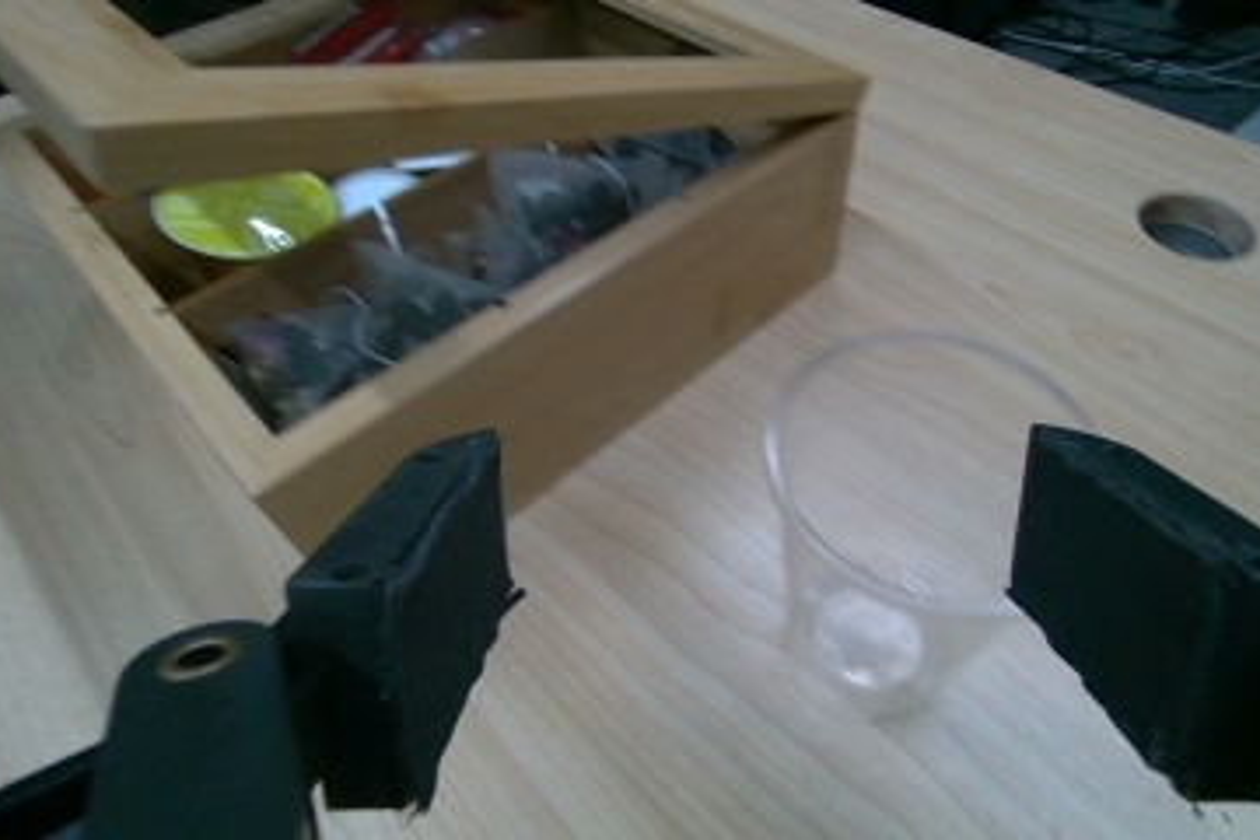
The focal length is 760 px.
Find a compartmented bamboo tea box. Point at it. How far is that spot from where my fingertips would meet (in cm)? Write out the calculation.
Where the fingertips would meet: pixel (755, 464), depth: about 11.2 cm
Compartmented bamboo tea box: pixel (187, 110), depth: about 12.9 cm
Ahead = object depth - fingertip depth = 12.9 - 11.2 = 1.7 cm
Right of the fingertips: about -9.5 cm
Down from the fingertips: about -5.9 cm
Distance = sqrt(ahead^2 + right^2 + down^2) = sqrt(1.7^2 + (-9.5)^2 + (-5.9)^2) = 11.3 cm
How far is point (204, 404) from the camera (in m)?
0.192
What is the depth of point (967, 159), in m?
0.381
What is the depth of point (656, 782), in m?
0.204
